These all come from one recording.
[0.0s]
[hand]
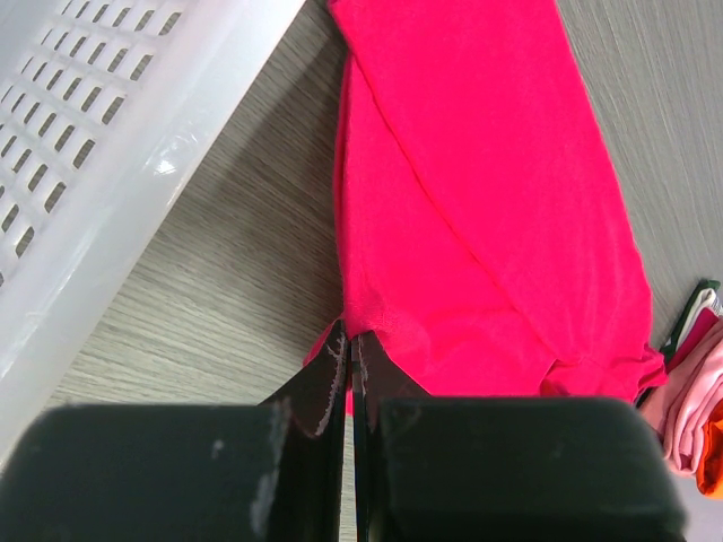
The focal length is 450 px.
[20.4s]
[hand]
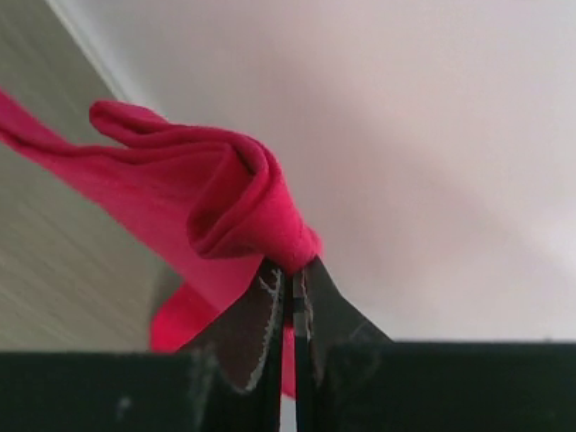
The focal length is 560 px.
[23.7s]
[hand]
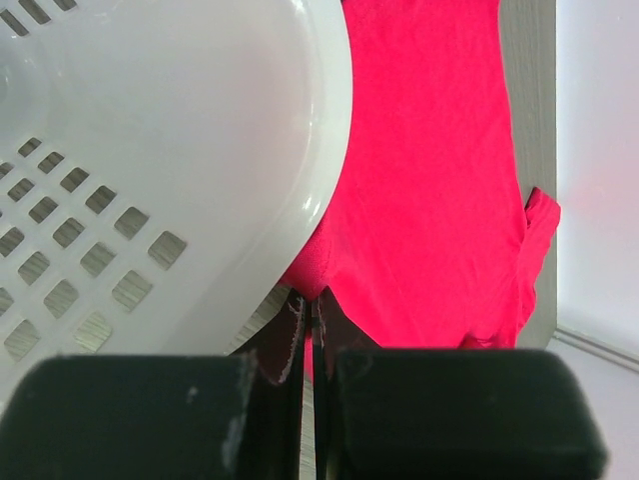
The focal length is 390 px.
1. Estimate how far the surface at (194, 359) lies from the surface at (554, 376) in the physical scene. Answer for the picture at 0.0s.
Estimated: 0.339 meters.
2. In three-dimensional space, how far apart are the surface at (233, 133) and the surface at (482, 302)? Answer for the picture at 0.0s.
About 0.208 meters.
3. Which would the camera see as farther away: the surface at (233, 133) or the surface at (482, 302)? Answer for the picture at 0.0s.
That would be the surface at (482, 302).
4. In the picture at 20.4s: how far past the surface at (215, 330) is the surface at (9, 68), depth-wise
It's 0.363 meters deeper.
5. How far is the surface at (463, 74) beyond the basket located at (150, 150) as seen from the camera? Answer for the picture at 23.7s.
0.147 meters, approximately.
